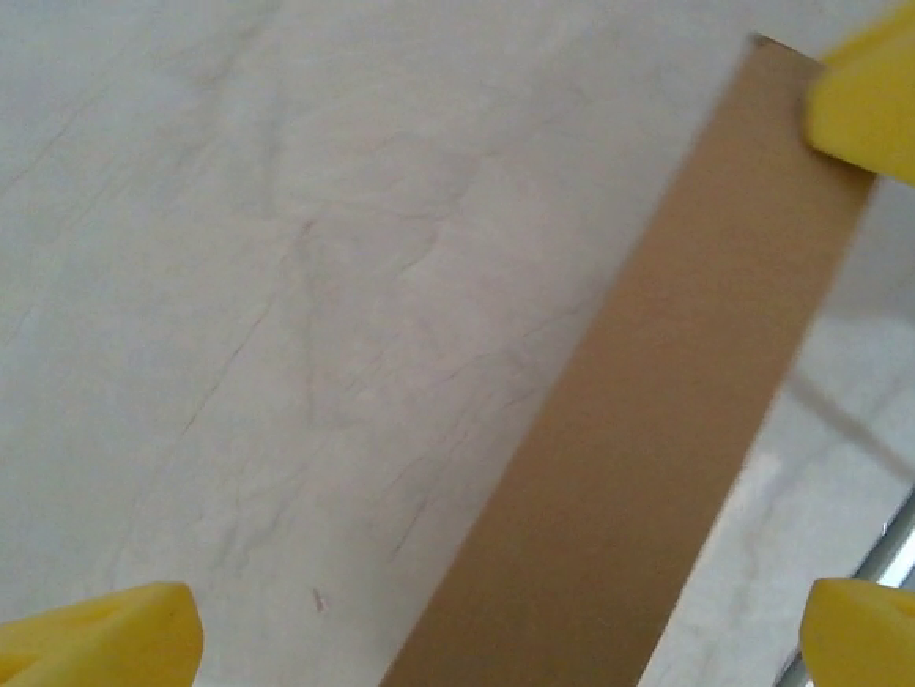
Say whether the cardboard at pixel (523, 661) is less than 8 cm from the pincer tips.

Yes.

